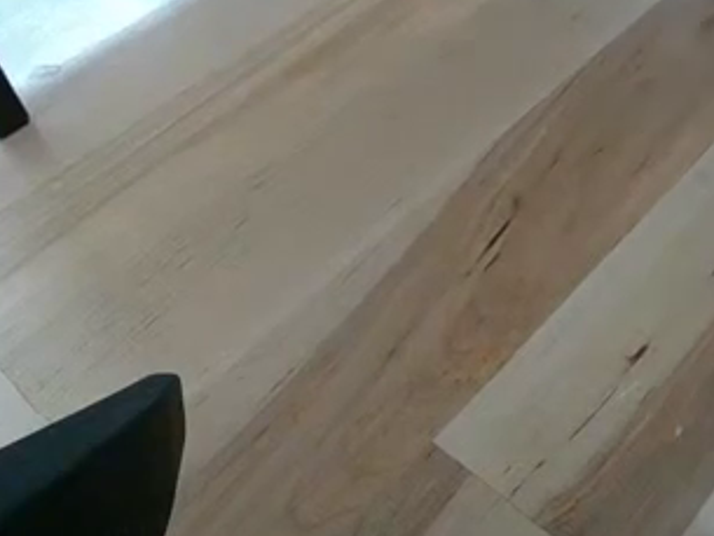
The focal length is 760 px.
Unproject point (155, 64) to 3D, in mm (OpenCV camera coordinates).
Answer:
(-63, -64, 243)

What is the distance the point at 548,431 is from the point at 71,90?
0.593ft

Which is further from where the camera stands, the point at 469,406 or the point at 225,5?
the point at 225,5

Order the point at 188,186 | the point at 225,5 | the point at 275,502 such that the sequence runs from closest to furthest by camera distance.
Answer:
the point at 275,502
the point at 188,186
the point at 225,5

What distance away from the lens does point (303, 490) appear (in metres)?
0.14

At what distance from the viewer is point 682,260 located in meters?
0.16

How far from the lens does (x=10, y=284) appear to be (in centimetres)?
19.0

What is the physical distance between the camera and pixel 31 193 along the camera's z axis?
212 millimetres

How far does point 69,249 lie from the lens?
0.640 feet

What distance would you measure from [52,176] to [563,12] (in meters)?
0.16

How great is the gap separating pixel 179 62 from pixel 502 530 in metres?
0.18

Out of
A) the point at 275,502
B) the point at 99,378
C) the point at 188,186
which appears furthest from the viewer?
the point at 188,186

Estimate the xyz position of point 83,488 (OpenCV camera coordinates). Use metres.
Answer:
(-0.029, 0.023, 0.081)

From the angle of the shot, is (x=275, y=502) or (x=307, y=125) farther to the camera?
(x=307, y=125)

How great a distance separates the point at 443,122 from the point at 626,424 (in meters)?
0.10

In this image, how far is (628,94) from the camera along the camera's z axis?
201 millimetres

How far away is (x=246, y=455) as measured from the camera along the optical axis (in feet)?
0.49

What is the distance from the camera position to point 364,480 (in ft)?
0.47

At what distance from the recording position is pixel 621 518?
0.13 metres

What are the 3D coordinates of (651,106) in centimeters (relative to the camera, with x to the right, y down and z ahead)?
(7.8, -4.3, 19.6)

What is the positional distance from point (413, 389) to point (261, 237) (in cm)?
5.8

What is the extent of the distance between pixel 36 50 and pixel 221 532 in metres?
0.19

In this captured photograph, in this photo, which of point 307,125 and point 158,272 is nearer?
point 158,272
